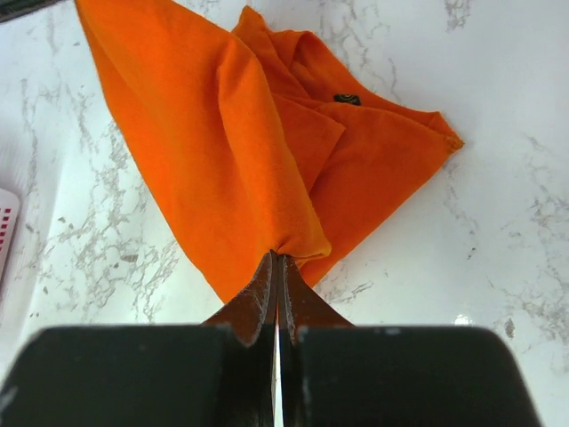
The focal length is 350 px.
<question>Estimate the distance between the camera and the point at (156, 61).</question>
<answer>Roughly 0.171 m</answer>
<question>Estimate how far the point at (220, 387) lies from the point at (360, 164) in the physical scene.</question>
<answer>Roughly 0.250 m</answer>
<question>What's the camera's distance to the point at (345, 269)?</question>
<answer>Roughly 0.283 m</answer>
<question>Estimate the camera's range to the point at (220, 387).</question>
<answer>Roughly 0.035 m</answer>
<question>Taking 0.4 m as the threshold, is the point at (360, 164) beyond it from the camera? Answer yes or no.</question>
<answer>No</answer>
